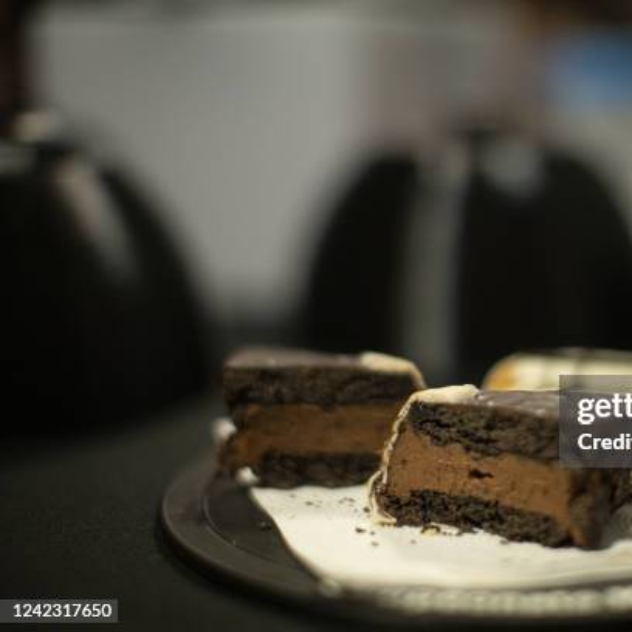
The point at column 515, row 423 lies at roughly 16.6 inches from the camera.
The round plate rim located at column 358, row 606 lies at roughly 15.0 inches from the camera.
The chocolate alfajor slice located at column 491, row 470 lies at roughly 16.8 inches from the camera.
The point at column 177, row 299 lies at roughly 23.5 inches from the camera.
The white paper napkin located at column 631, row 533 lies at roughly 16.8 inches from the camera.
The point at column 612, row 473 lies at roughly 16.8 inches from the camera.
